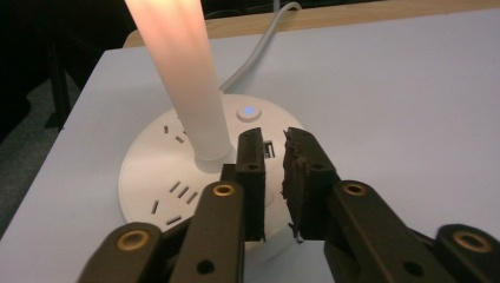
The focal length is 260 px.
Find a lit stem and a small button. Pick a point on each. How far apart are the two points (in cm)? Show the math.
Lit stem: pixel (182, 76), depth: about 10.0 cm
Small button: pixel (248, 111), depth: about 17.4 cm
Offset in the image plane: about 2.6 cm
Depth offset = 17.4 - 10.0 = 7.4 cm
Distance = sqrt(offset in the image plane^2 + depth offset^2) = sqrt(2.6^2 + 7.4^2) = 7.8 cm
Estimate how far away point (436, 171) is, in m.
0.169
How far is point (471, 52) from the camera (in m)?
0.244
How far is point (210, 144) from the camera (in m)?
0.133
